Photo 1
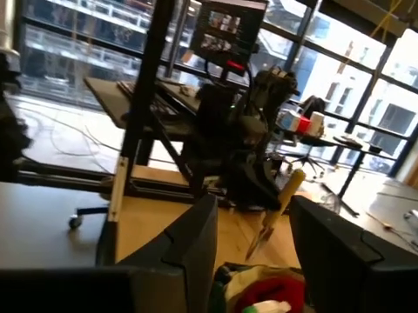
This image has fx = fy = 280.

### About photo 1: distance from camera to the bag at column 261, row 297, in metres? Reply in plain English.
Relative to the camera, the bag at column 261, row 297 sits at a depth of 0.38 metres.

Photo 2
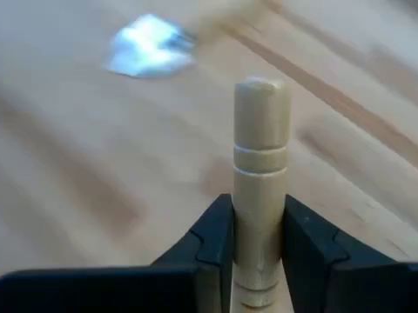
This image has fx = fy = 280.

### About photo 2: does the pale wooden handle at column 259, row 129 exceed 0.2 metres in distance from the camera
No.

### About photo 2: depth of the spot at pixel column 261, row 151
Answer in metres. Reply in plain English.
Along the camera's viewing axis, the spot at pixel column 261, row 151 is 0.08 metres out.

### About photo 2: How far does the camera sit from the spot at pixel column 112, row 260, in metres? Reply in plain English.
The spot at pixel column 112, row 260 is at a depth of 0.26 metres.

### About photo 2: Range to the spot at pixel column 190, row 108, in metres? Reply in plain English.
The camera sees the spot at pixel column 190, row 108 at a depth of 0.27 metres.

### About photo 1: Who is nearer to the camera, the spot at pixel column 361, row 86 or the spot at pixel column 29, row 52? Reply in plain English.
Between the spot at pixel column 29, row 52 and the spot at pixel column 361, row 86, the nearer to the camera turns out to be the spot at pixel column 29, row 52.

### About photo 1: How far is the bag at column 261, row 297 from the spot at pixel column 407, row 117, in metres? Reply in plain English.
The straight-line distance between the bag at column 261, row 297 and the spot at pixel column 407, row 117 is 5.54 metres.

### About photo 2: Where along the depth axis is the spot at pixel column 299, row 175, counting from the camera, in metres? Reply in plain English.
The range from the camera to the spot at pixel column 299, row 175 is 0.24 metres.

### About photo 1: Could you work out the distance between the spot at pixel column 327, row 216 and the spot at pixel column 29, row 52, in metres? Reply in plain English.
The distance of the spot at pixel column 327, row 216 from the spot at pixel column 29, row 52 is about 3.86 metres.

